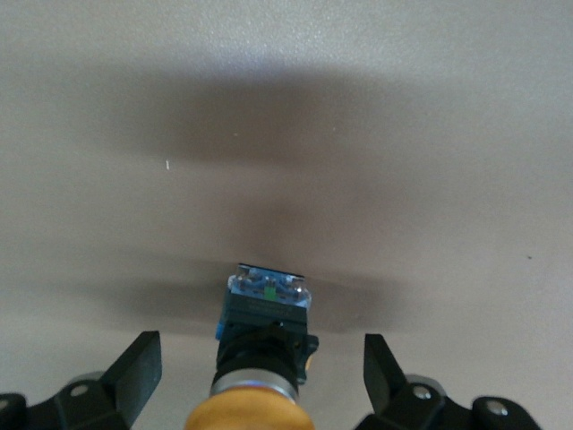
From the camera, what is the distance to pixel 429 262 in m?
0.16

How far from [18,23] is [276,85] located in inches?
3.73

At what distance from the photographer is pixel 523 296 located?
17.1 cm

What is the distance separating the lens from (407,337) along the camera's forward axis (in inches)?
7.02

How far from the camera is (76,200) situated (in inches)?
5.84

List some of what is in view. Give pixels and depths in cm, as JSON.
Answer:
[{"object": "yellow button", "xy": [254, 413], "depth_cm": 9.1}]

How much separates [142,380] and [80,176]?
0.09 m

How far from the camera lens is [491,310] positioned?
0.17 metres

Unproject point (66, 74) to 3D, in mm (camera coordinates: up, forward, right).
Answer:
(54, 130, -84)

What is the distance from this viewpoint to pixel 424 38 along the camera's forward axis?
12.8cm

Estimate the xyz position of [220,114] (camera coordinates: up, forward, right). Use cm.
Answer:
(4.0, 13.7, -2.7)

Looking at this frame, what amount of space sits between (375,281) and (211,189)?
0.09 m

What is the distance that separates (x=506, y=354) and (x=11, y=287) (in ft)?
0.83

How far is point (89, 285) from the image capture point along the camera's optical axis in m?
0.16

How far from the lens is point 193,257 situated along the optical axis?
15.9 centimetres

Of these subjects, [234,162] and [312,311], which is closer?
[234,162]

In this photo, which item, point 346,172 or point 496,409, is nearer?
point 496,409

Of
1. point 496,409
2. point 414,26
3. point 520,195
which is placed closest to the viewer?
point 496,409
